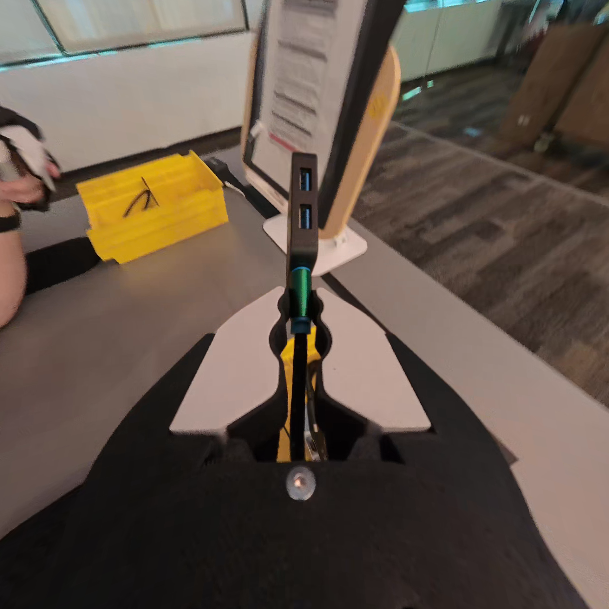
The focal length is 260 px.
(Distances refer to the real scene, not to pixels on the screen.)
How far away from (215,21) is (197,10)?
0.16 metres

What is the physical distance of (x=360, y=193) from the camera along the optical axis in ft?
6.61

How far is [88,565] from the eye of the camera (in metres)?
0.04

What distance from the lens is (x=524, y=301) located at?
4.344ft

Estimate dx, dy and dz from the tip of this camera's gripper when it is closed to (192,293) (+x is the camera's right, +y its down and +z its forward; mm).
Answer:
(-226, -16, 372)

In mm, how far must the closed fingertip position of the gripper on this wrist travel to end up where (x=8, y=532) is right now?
477

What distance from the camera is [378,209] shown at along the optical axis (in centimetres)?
188.0

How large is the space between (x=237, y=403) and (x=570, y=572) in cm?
43.4

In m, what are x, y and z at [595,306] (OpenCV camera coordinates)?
(1.462, 0.012, 1.284)

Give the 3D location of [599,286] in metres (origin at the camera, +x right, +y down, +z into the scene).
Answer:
(1.570, -0.095, 1.360)

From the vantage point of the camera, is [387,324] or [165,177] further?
[165,177]

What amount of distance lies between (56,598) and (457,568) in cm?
6.2

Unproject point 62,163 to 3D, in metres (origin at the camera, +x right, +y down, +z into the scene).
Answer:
(-2.158, -1.261, 2.280)

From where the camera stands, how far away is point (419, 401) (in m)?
0.07

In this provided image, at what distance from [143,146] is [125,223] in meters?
2.73

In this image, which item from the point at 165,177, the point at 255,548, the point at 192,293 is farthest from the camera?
the point at 165,177

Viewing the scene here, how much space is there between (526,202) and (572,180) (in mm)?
574

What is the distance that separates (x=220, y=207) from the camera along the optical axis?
1.995ft

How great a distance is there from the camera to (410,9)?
3.08 m

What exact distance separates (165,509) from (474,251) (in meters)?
1.90

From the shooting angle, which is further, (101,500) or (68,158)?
(68,158)

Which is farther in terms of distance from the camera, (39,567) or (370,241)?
(370,241)

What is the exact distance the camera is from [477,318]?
453 millimetres

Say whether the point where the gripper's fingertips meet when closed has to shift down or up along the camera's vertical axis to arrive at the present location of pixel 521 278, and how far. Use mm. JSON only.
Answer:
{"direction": "up", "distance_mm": 135}

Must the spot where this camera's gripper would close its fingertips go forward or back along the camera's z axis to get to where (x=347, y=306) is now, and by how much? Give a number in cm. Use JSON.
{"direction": "back", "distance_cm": 3.4}

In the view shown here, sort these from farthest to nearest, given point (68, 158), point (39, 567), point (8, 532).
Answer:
1. point (68, 158)
2. point (8, 532)
3. point (39, 567)

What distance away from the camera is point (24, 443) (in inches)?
14.30
